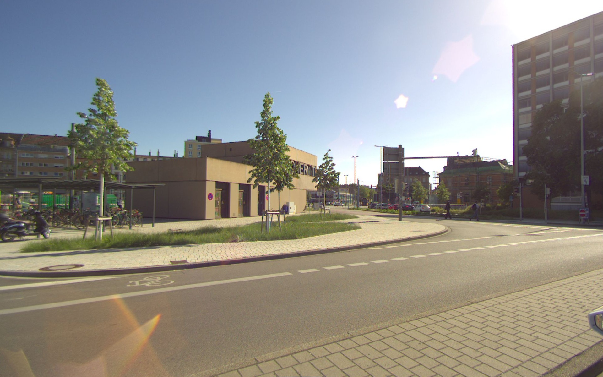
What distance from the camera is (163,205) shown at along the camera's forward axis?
24781 millimetres

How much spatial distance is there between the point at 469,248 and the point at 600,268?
3.35 metres

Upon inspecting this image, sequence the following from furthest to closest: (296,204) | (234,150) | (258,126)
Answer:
(296,204) > (234,150) > (258,126)

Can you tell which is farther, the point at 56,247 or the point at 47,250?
the point at 56,247

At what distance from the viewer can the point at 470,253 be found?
8.26 m

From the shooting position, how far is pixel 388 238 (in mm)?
11261

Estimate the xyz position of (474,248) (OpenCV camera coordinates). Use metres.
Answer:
(5.18, 1.67, 9.39)

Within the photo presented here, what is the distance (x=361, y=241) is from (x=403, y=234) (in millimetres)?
2864

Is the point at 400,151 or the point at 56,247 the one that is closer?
the point at 56,247

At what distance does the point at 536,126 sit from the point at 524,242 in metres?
45.4

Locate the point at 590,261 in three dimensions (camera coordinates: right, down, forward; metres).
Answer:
(6.59, 1.57, 7.11)

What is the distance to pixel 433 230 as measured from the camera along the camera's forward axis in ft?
47.5

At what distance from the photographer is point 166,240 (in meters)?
11.0

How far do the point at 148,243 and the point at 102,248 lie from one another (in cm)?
149

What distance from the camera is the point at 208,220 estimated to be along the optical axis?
2152 cm

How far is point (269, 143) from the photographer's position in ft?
45.9

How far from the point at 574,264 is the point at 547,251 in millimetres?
1699

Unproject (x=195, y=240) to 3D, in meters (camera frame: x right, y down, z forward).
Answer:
(-3.91, 1.73, 11.18)

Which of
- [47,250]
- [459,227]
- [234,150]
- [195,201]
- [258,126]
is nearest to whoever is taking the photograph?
[47,250]

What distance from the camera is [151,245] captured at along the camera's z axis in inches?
391

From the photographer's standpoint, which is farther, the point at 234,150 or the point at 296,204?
the point at 296,204

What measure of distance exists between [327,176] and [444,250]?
1796 centimetres

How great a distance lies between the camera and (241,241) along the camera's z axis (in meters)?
10.9
